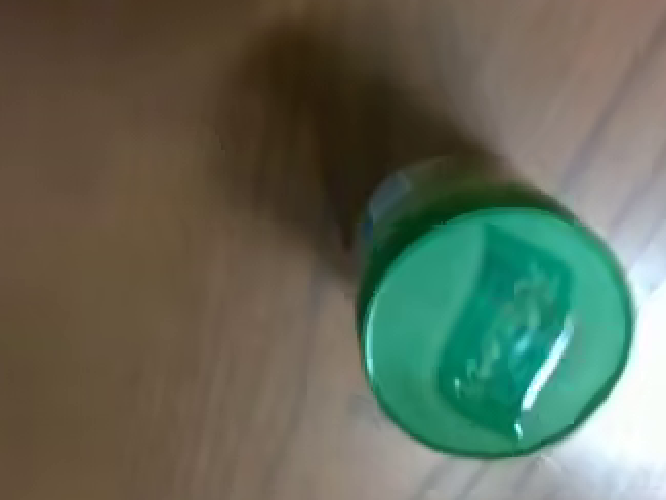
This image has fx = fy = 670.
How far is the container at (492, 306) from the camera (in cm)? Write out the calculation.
Actual size ≈ 6.3 cm
Edge pixels: (357, 308), (632, 308)
Apparent size = 632 - 357 = 275 px
Depth = focal length × actual size / apparent size = 670 × 6.3 / 275 = 15.3 cm
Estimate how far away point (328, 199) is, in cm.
22.3
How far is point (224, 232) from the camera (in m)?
0.227
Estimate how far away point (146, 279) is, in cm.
23.3
